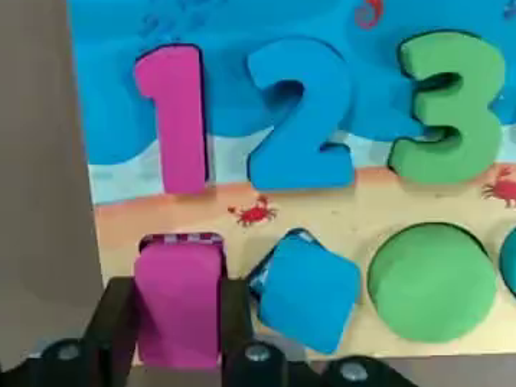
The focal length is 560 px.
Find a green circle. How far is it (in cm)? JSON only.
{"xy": [430, 276], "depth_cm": 15.7}
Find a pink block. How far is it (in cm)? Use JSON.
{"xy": [178, 276], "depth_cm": 15.0}
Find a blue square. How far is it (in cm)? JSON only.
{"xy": [312, 288], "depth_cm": 15.8}
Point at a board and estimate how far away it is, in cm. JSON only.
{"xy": [366, 2], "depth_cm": 14.2}
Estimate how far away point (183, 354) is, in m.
0.154
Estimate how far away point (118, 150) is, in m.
0.155
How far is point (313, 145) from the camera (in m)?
0.148
